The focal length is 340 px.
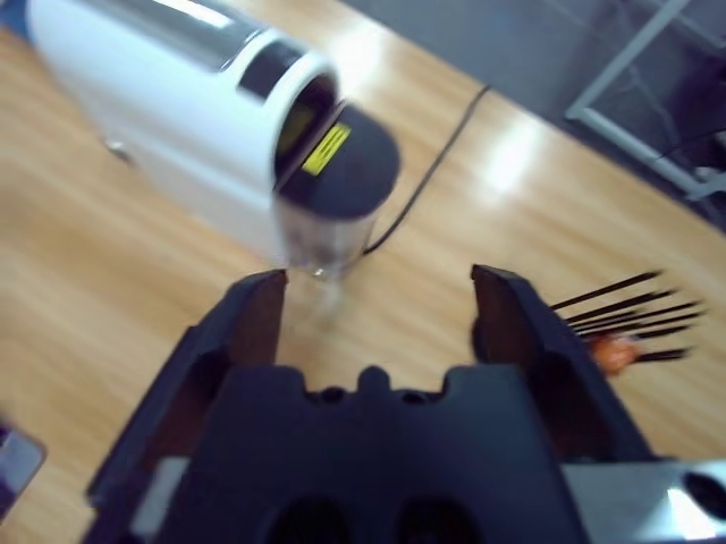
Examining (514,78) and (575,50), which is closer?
(514,78)

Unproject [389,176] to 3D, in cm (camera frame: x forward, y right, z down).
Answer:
(25.7, 1.3, -8.6)

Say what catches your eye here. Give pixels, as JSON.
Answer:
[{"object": "cable", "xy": [432, 170]}]

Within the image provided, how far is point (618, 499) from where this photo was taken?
44 mm

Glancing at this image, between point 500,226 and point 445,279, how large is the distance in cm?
11.8

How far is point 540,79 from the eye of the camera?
5.378ft

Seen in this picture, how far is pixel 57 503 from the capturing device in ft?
0.97

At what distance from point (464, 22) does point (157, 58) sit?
196.3cm

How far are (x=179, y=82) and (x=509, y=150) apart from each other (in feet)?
1.46

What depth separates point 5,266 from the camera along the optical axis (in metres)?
0.34

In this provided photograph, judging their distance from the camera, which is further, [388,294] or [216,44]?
[388,294]

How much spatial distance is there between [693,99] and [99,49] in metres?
2.74

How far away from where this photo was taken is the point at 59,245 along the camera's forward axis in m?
0.36

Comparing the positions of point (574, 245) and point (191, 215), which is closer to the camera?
point (191, 215)

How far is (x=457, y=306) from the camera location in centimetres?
41.8

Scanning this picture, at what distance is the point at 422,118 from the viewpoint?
492 mm

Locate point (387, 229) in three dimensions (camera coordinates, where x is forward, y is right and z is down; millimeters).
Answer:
(431, 19, -75)

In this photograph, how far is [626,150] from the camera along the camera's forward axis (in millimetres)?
1564
